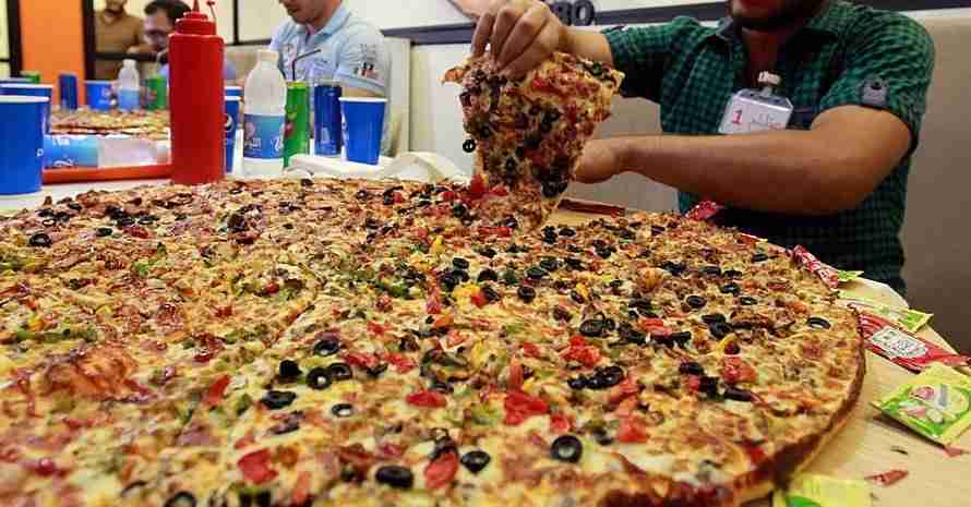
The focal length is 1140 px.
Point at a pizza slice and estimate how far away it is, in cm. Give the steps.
Position in the image: (531, 131)
Endpoints: (488, 216), (568, 55)
Span in the image = √((568 - 488)² + (216 - 55)²) = 180 px
Physical span ≈ 22.7 cm
Depth = focal length × physical span / span in the image = 1140 × 22.7 / 180 = 143.8 cm
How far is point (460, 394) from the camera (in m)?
0.956
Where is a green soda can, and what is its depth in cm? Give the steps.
Position in the image: (297, 121)
Endpoints: (289, 166), (299, 82)
Span in the image = √((299 - 289)² + (166 - 82)²) = 85 px
Physical span ≈ 12.8 cm
Depth = focal length × physical span / span in the image = 1140 × 12.8 / 85 = 171.7 cm
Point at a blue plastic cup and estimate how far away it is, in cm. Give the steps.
Position in the image: (231, 130)
Endpoints: (228, 173), (232, 97)
Span in the image = √((232 - 228)² + (173 - 97)²) = 76 px
Physical span ≈ 11.0 cm
Depth = focal length × physical span / span in the image = 1140 × 11.0 / 76 = 165.0 cm
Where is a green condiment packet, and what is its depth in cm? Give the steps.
Position in the image: (889, 312)
Endpoints: (840, 297), (926, 324)
Span in the image = √((926 - 840)² + (324 - 297)²) = 90 px
Physical span ≈ 9.4 cm
Depth = focal length × physical span / span in the image = 1140 × 9.4 / 90 = 119.1 cm
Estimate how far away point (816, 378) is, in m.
0.994
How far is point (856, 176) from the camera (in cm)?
138.1
